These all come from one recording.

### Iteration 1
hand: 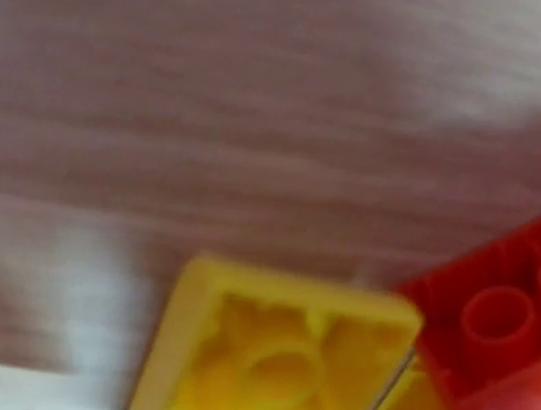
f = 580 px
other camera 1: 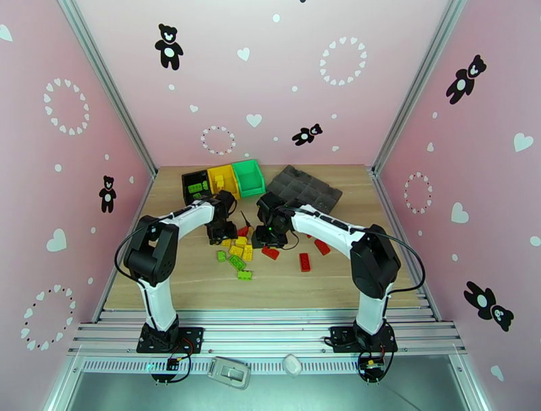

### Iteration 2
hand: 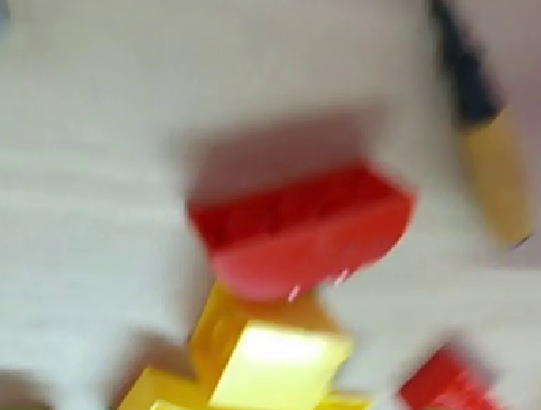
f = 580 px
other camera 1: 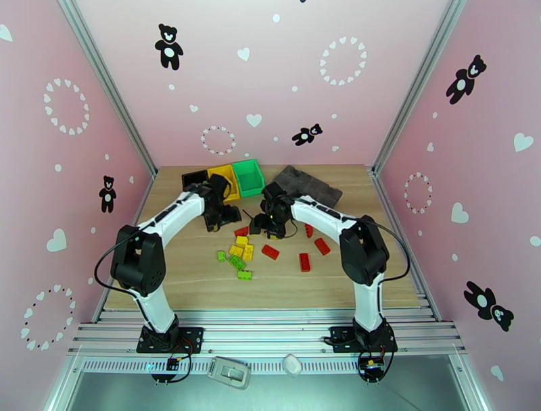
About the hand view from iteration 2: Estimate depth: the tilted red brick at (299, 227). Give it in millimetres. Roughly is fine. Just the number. 160
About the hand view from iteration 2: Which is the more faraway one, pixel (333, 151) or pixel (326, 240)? pixel (333, 151)
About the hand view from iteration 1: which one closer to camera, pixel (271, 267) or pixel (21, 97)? pixel (21, 97)
